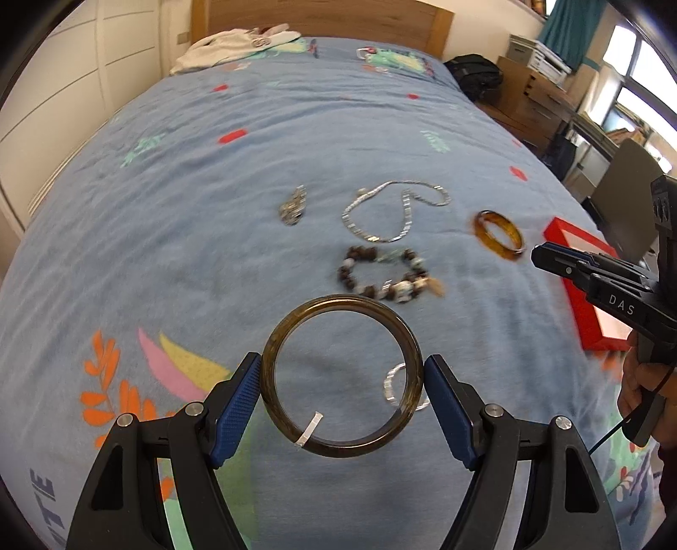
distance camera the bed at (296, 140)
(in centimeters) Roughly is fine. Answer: 33 centimeters
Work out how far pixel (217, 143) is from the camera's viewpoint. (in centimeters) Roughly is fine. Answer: 31 centimeters
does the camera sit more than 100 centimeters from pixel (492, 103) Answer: Yep
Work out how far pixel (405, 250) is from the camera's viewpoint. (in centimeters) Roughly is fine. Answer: 23 centimeters
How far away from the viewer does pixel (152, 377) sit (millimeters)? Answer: 148 millimeters
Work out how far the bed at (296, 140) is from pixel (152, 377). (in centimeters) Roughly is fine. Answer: 34 centimeters
